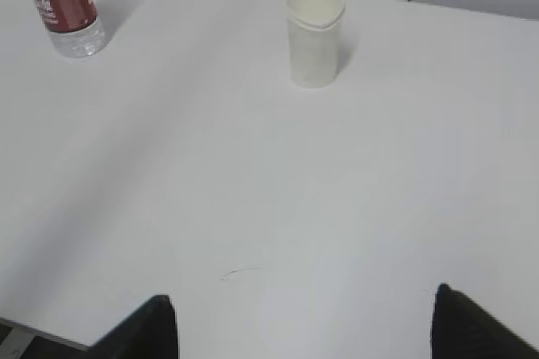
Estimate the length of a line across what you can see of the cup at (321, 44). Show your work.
Actual span ≈ 5.6 cm
Opposite edges: (290, 44), (339, 44)
Span in pixels = 339 - 290 = 49 px
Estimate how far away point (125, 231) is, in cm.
44.7
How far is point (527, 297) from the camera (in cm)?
40.5
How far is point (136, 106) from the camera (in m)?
0.549
